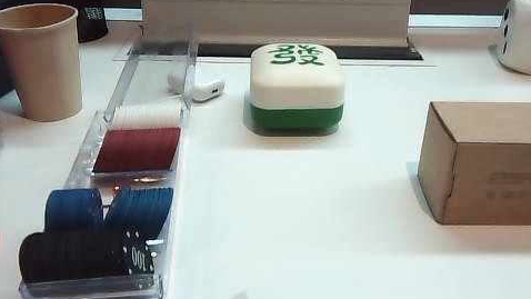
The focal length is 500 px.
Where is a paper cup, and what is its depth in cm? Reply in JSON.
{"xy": [36, 35], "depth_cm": 42.9}
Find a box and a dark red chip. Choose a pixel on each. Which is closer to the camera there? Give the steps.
Box: pixel (500, 162), depth ≈ 33.8 cm
Dark red chip: pixel (142, 149), depth ≈ 37.9 cm
Comparison: 33.8 < 37.9
Answer: box
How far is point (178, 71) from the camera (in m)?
0.572
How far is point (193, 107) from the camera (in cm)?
51.4
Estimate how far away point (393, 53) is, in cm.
66.1
